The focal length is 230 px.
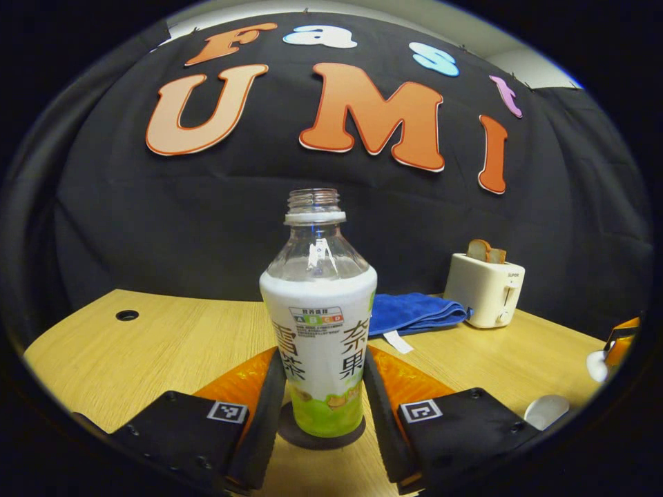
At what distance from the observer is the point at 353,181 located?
1.510 ft

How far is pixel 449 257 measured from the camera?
564 millimetres

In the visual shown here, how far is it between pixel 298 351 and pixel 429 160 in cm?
56.3

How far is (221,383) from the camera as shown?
84 millimetres

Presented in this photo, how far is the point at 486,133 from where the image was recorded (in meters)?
0.491

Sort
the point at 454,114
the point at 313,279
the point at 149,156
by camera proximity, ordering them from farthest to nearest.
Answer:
the point at 454,114 → the point at 149,156 → the point at 313,279

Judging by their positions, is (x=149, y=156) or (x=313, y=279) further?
(x=149, y=156)

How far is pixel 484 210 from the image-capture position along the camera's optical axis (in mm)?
531

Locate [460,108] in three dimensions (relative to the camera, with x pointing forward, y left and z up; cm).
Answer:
(47.5, -42.4, 51.2)

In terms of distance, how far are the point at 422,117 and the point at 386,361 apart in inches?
24.29

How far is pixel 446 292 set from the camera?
0.543m

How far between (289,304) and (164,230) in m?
0.490

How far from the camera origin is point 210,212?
0.420m

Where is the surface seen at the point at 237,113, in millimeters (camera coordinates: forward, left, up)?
(375, 204, 347)

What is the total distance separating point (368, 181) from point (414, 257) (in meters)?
0.248

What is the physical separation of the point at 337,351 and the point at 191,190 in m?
0.476

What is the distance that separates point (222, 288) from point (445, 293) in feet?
1.914

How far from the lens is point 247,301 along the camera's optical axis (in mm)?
487

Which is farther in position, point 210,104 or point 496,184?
point 496,184

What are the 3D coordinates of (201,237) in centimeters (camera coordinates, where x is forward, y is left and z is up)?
(42.8, 28.7, 2.8)

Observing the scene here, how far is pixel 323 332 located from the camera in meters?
0.092

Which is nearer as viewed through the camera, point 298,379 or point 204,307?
point 298,379

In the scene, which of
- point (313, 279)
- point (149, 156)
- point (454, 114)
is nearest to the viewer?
point (313, 279)
